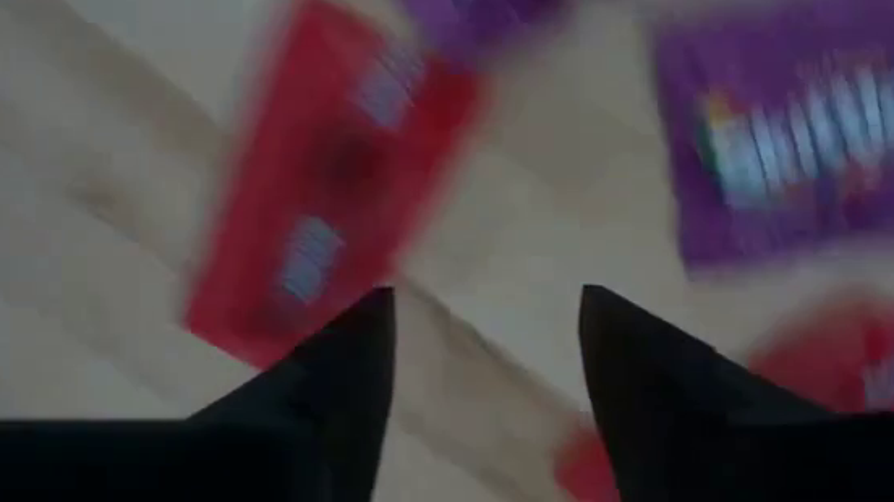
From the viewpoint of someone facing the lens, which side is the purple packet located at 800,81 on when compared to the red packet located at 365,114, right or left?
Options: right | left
left
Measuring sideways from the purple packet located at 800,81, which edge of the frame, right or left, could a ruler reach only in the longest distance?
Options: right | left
left
